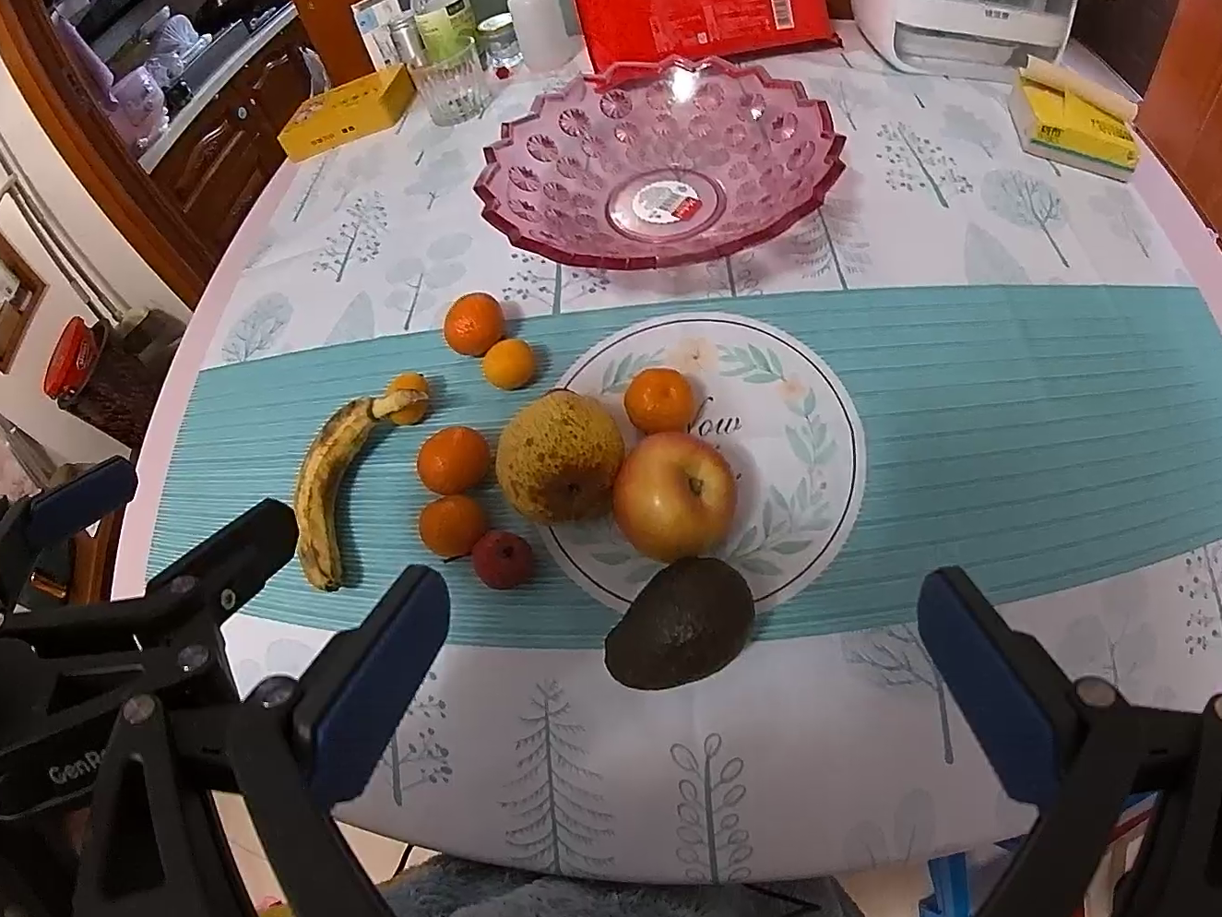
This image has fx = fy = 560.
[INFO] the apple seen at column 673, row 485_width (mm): 61
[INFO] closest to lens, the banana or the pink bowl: banana
